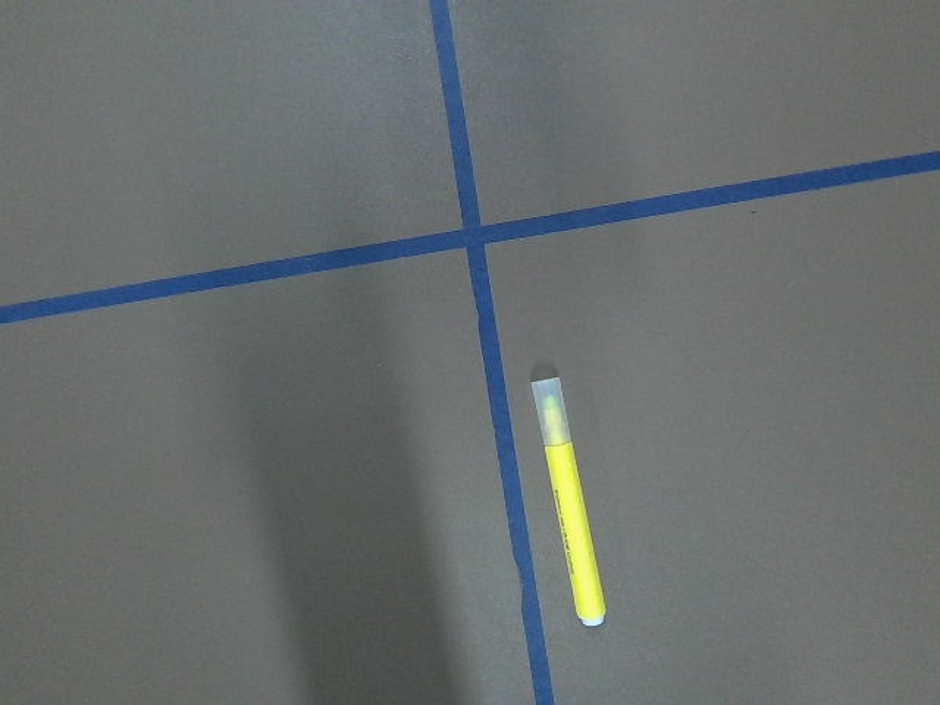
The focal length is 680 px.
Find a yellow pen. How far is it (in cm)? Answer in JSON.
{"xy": [550, 403], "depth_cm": 36.9}
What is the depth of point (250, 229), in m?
0.38
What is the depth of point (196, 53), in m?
0.39
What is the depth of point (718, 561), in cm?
37.0
